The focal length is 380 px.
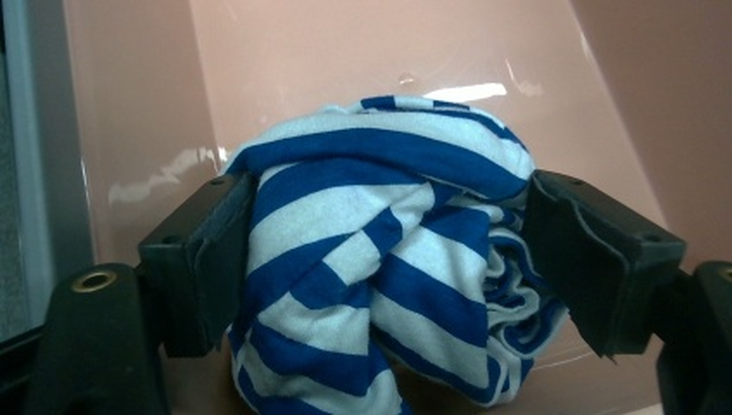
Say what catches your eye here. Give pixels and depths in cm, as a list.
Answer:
- cloth (380,260): 8.9 cm

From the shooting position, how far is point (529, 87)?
17.2 centimetres

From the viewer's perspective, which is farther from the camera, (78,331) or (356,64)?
(356,64)

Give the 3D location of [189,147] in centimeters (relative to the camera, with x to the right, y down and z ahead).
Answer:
(-6.3, -2.1, 13.4)

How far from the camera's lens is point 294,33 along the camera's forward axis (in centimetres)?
17.4

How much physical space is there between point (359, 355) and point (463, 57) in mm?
143

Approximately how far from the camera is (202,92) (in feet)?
0.533

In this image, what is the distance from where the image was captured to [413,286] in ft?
0.304

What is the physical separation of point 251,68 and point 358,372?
14.0 cm

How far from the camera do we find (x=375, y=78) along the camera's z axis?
0.171m

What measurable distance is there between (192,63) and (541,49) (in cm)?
15.8

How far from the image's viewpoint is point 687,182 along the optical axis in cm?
15.1

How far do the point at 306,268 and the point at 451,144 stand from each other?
0.046 m

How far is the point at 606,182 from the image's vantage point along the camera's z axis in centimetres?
16.4

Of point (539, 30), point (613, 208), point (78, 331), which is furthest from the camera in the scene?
point (539, 30)

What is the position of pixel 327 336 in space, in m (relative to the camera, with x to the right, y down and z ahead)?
(-0.009, 0.030, 0.086)

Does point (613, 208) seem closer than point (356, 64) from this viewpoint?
Yes

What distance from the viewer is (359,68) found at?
0.172m
